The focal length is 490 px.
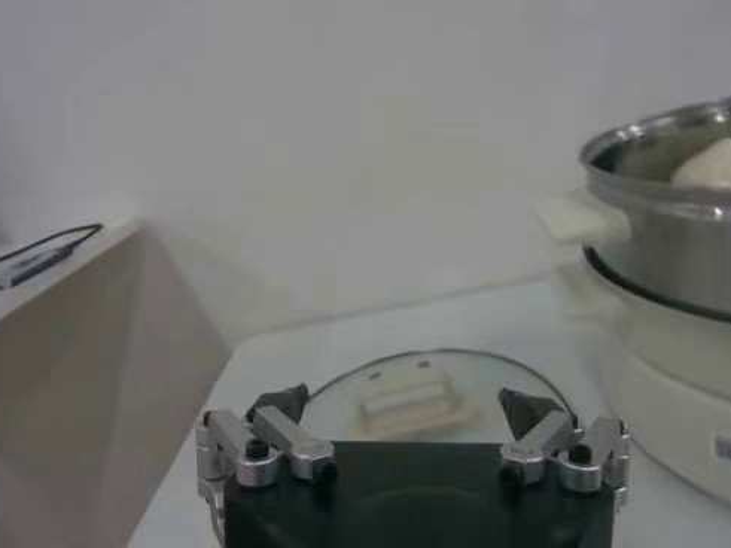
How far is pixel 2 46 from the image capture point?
1.972ft

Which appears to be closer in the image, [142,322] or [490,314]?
[490,314]

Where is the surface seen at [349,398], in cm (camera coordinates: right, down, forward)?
(-1.7, 13.2, 52.1)

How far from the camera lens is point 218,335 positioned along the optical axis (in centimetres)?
73.4

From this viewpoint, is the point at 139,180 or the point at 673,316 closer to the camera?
the point at 673,316

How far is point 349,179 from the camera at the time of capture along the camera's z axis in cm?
63.0

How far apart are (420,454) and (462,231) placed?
51.0cm

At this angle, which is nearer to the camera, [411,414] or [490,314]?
[411,414]

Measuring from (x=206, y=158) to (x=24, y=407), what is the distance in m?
0.53

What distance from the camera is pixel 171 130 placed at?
0.62 metres

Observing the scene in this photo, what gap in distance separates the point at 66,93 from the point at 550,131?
23.49 inches

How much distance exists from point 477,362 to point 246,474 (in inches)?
16.35

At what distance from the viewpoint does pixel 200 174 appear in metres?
0.64

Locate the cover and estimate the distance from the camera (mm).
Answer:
(414, 399), 423 mm

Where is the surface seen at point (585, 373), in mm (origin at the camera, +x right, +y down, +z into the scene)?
(216, 97, 468)

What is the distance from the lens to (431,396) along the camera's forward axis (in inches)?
16.56

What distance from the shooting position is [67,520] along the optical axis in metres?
0.90

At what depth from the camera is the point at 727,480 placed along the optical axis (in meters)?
0.30
